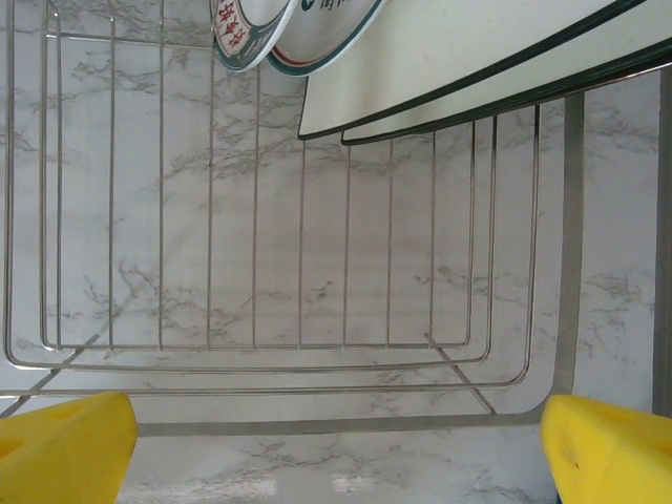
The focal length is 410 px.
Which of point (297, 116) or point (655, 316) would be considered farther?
point (655, 316)

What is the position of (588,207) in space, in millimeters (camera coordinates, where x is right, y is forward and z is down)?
(200, 325, -38)

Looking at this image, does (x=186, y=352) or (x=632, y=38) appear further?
(x=186, y=352)

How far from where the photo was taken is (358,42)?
0.755 feet

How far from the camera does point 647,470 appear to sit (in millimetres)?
64

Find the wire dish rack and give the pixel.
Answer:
(252,347)

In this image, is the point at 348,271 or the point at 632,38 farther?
the point at 348,271

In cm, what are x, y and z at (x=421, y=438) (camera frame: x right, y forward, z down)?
(6.5, 31.3, 13.9)

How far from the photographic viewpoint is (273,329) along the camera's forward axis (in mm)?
298

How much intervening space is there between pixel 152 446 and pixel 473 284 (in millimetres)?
261

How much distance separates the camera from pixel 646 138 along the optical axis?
0.329 meters

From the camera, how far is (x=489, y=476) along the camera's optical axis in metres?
0.321

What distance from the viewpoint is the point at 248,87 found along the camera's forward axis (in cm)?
29.1

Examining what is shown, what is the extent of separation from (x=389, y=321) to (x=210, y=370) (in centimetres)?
13.3

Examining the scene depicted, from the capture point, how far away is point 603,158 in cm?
32.5

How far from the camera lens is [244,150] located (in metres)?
0.292

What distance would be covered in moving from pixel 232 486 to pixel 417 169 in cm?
26.8
